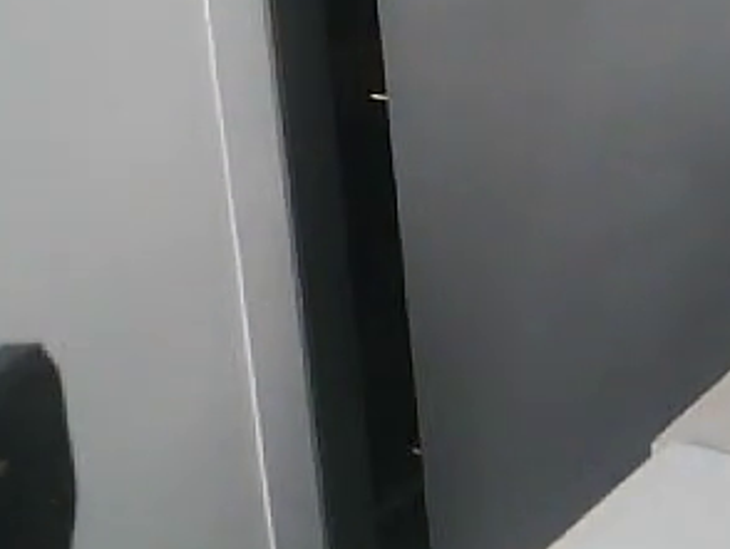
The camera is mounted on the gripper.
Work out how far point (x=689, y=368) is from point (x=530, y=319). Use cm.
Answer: about 32.6 centimeters
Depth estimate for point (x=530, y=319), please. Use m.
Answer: about 1.185 meters
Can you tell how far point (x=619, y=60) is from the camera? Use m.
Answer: about 1.241 meters
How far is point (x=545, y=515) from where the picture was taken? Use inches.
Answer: about 48.8 inches
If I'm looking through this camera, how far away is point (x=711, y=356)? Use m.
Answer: about 1.454 meters
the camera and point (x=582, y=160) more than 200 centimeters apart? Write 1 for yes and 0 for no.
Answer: 0
